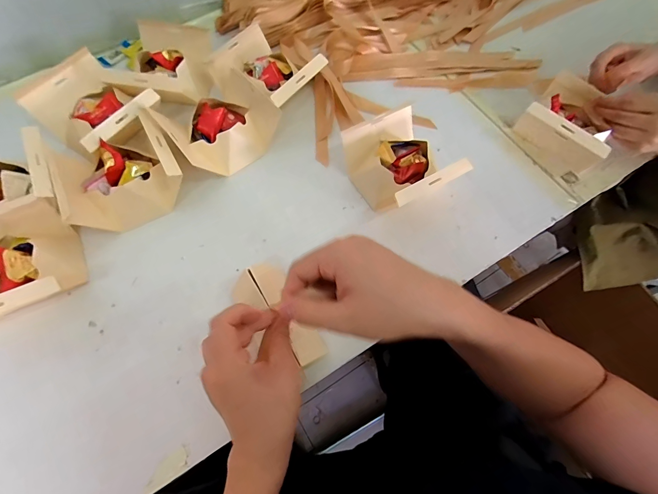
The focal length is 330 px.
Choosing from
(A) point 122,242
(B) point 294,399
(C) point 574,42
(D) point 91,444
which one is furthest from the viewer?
(C) point 574,42

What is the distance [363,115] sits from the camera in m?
0.564

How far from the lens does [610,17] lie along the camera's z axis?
1.931 ft

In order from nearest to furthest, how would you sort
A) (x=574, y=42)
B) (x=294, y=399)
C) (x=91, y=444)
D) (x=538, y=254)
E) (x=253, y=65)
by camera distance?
(x=294, y=399), (x=91, y=444), (x=253, y=65), (x=574, y=42), (x=538, y=254)

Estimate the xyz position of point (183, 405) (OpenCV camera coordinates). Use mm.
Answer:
(-172, 188, 389)

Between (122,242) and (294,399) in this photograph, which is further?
(122,242)

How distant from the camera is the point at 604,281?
71.1cm

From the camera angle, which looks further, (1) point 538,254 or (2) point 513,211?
(1) point 538,254

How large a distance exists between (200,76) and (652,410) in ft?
2.377

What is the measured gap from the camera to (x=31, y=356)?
391mm

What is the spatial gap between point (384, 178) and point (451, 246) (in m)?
0.143

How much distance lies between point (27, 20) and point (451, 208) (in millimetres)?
762

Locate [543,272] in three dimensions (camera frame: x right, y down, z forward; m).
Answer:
(0.616, 0.073, 0.942)

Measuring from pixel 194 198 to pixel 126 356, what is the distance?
0.750 feet

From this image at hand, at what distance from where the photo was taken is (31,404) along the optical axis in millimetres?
375

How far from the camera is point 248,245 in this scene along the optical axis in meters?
0.469

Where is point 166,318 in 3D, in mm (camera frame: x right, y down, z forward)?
(-209, 91, 423)

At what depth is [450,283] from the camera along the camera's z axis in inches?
11.14

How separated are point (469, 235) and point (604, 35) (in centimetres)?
48.7

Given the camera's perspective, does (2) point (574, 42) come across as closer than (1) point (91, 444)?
No

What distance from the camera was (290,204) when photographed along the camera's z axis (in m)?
0.494

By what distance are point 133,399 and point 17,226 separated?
0.869 ft

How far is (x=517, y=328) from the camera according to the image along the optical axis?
1.012 feet
